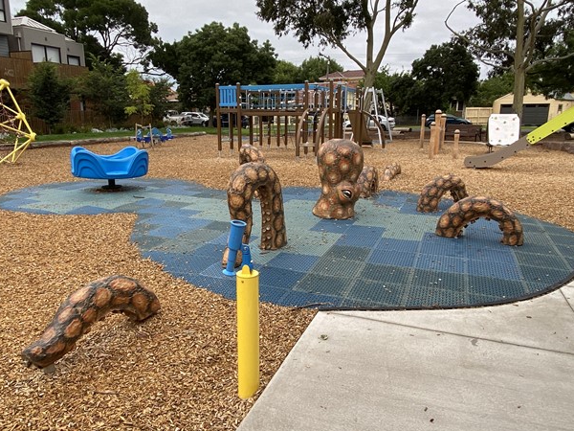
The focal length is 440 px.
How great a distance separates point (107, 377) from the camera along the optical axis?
2624 millimetres

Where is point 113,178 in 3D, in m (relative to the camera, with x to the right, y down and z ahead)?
(-3.28, -0.70, 8.36)

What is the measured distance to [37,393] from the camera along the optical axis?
248 cm

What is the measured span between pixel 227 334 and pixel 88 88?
80.5 feet

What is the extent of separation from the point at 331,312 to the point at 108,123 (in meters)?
25.9

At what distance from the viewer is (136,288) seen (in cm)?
314

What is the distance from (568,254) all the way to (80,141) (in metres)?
18.4

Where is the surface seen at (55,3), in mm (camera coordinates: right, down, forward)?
(-22187, -20352, 42444)

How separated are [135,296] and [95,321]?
34 cm

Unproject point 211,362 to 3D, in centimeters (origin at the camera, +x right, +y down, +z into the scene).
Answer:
(-48, 93, 281)

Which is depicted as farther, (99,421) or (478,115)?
(478,115)

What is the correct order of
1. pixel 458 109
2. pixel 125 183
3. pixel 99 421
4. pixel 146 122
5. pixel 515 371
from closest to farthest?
pixel 99 421
pixel 515 371
pixel 125 183
pixel 146 122
pixel 458 109

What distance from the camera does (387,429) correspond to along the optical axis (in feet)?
7.16

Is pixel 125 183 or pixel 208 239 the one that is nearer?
pixel 208 239

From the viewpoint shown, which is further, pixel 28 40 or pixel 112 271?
pixel 28 40

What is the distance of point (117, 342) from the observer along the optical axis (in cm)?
302

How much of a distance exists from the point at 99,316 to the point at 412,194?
21.8 feet

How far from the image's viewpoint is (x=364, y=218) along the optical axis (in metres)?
6.44

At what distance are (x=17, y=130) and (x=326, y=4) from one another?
15994 millimetres

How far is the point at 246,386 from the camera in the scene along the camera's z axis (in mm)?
2436

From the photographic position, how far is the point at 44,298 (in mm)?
3740

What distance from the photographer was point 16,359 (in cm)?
281

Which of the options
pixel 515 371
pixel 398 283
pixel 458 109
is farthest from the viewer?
pixel 458 109
